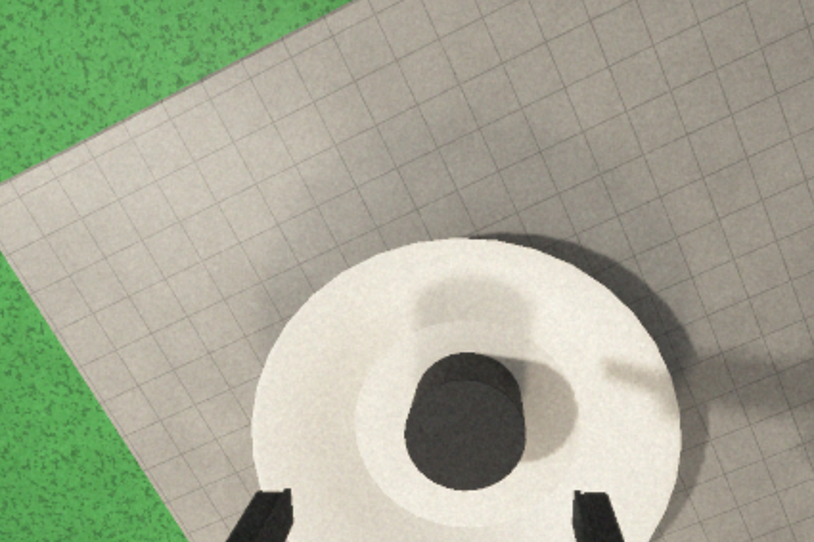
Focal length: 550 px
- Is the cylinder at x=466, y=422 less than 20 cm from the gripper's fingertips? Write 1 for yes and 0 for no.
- 1
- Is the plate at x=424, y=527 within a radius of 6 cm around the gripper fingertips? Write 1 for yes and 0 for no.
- 0
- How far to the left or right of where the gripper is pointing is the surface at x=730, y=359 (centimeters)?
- I need to move sideways to line up with the surface at x=730, y=359, and the move is 12.3 cm to the right.
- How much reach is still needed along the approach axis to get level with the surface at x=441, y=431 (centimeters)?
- To be level with the surface at x=441, y=431, the gripper must still advance 9.1 cm.
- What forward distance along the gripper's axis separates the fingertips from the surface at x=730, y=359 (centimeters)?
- Ignoring sideways offset, the surface at x=730, y=359 is ahead of the fingertips along the gripper's pointing direction by 12.4 cm.
